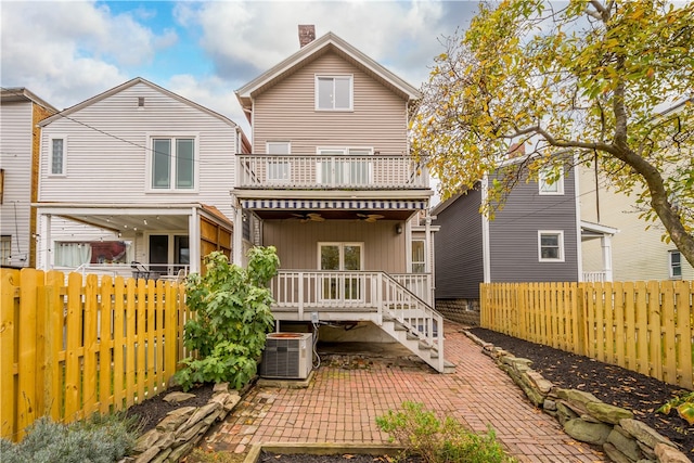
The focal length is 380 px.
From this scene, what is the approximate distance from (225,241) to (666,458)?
13.1m

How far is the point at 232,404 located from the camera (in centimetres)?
542

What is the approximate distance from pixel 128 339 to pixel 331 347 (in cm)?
650

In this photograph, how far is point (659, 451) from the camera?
141 inches

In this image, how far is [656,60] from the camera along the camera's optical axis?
488 cm

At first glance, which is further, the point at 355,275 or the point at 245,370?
the point at 355,275

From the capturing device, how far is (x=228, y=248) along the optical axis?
1426 cm

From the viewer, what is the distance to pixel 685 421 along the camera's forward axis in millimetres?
4211

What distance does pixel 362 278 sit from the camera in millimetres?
9539

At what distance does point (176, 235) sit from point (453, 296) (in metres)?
13.1

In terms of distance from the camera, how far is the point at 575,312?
7.94 metres

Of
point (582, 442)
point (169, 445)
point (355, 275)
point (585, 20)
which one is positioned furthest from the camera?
point (355, 275)

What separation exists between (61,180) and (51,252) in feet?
8.69

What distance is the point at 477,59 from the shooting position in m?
6.64

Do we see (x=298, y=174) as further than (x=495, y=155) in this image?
Yes

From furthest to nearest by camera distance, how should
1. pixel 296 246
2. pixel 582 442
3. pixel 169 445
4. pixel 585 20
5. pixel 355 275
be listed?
pixel 296 246
pixel 355 275
pixel 585 20
pixel 582 442
pixel 169 445

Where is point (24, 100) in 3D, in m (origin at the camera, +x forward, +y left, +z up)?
(14.88, 12.67, 5.15)

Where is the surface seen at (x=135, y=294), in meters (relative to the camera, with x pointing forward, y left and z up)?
(5.07, 2.84, -0.84)

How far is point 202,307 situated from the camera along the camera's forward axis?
21.1 ft

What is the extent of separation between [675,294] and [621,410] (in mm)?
2269

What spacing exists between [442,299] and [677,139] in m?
15.5

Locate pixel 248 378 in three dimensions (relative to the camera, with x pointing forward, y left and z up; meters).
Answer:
(6.13, 1.59, -2.39)

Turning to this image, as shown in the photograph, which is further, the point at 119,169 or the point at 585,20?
the point at 119,169
